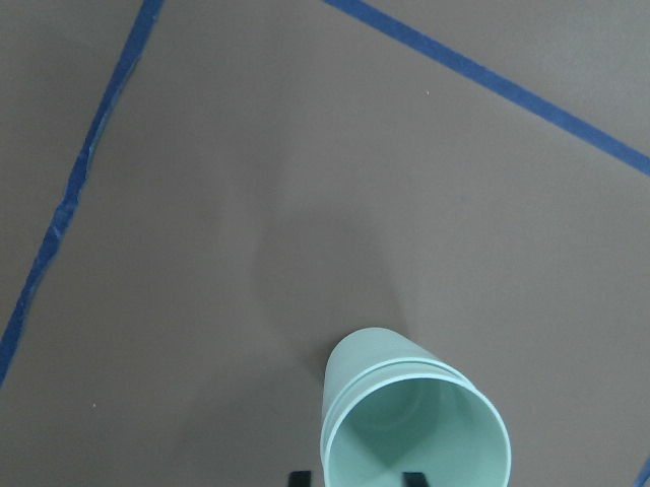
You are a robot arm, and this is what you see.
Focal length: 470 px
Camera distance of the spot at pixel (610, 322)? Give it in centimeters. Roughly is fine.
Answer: The depth is 29 cm.
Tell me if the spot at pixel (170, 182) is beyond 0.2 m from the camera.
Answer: Yes
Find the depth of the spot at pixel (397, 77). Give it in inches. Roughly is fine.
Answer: Around 10 in.
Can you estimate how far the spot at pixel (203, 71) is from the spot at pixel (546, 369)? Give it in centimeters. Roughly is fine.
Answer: My estimate is 27 cm.
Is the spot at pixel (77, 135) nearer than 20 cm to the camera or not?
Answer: No
